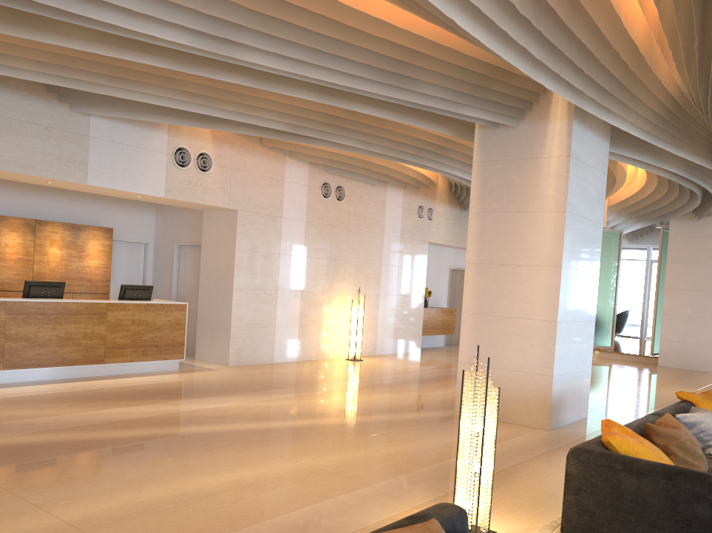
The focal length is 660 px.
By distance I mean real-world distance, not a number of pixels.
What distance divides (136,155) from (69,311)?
238 centimetres

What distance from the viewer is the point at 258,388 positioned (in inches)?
351

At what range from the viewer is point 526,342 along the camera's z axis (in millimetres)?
7564

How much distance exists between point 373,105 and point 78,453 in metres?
4.81

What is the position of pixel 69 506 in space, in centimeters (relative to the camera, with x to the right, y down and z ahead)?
(-183, 153, 416)

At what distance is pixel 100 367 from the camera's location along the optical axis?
9185 millimetres

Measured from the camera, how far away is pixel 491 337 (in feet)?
25.7

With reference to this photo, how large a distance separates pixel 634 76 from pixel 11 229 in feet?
29.7

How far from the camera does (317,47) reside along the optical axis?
243 inches

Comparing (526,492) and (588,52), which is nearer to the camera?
(526,492)

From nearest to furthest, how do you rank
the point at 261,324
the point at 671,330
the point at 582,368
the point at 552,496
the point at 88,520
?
the point at 88,520, the point at 552,496, the point at 582,368, the point at 261,324, the point at 671,330

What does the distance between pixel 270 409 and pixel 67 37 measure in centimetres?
431

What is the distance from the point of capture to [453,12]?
4865mm

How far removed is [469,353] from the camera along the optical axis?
803cm

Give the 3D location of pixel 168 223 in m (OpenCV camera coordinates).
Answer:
(-3.50, -0.80, 12.46)

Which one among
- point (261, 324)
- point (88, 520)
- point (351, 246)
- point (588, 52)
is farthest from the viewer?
point (351, 246)

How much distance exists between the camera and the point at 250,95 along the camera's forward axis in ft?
27.5

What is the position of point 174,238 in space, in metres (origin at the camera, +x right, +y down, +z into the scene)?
(-3.37, -0.52, 12.34)

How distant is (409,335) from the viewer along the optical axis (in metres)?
15.0

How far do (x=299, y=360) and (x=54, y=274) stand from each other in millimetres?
4381

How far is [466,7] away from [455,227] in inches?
451

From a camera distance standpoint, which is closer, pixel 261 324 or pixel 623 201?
pixel 261 324

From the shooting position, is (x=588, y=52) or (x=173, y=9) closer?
(x=173, y=9)
